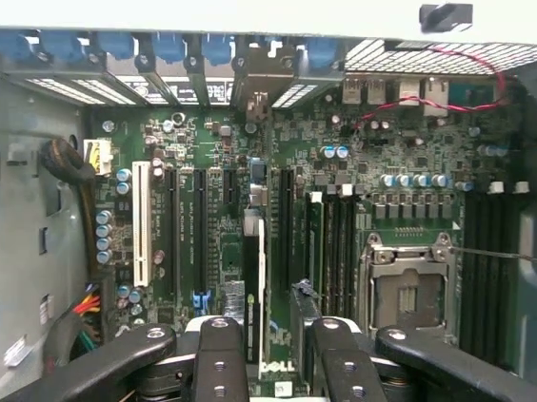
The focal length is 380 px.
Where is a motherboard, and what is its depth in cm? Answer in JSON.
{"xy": [333, 193], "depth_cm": 26.0}
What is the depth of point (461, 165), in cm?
28.4
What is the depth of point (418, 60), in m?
0.21
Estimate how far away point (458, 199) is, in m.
0.29
